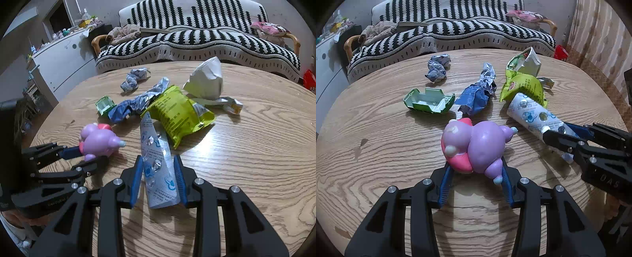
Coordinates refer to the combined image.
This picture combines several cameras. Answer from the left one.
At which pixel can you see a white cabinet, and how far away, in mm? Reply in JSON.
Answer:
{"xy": [65, 59], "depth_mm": 846}

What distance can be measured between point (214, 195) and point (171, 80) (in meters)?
0.26

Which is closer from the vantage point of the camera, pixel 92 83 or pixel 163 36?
pixel 92 83

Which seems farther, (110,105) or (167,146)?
(110,105)

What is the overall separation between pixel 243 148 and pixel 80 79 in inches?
60.48

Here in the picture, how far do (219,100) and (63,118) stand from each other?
1.398ft

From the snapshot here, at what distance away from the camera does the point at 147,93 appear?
206mm

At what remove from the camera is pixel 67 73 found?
3.021 feet

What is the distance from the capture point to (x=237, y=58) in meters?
0.50

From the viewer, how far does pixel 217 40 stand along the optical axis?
19.36 inches

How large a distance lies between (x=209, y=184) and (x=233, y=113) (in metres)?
0.14

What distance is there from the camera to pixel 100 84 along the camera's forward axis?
378 millimetres

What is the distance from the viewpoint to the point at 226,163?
128mm

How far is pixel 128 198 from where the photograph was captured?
0.07 metres

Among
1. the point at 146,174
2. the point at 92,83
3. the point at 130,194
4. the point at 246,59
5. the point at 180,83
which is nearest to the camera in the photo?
the point at 130,194

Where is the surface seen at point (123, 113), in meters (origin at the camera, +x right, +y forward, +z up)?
(-0.053, 0.181, 0.026)

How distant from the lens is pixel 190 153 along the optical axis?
5.89 inches

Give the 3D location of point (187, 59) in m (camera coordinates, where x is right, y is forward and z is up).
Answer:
(0.173, 0.624, 0.421)

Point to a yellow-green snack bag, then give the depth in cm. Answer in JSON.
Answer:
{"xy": [178, 114], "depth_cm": 14.3}

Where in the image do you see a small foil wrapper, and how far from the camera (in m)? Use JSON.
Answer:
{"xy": [231, 105], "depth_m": 0.162}
